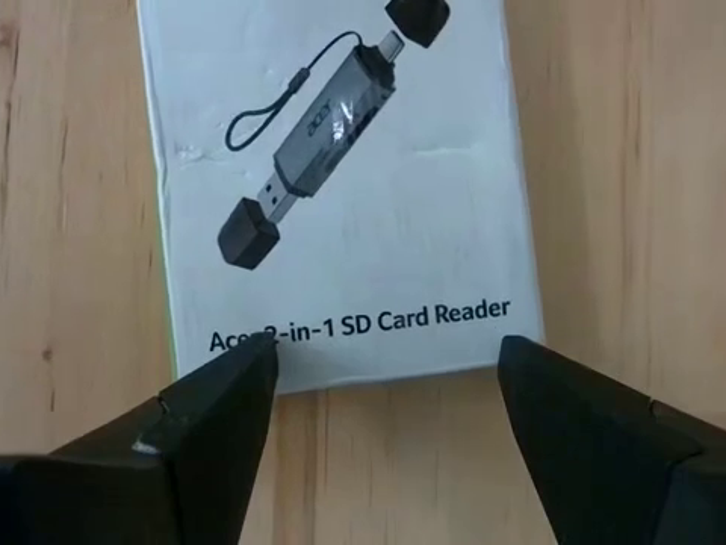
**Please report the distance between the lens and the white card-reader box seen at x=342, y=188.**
Around 4 in.

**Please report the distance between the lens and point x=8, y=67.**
Around 4 in.

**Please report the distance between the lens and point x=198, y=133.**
Around 4 in.

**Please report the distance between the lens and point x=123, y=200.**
Around 4 in.

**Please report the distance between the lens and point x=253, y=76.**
Around 4 in.

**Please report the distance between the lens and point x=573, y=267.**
Around 5 in.

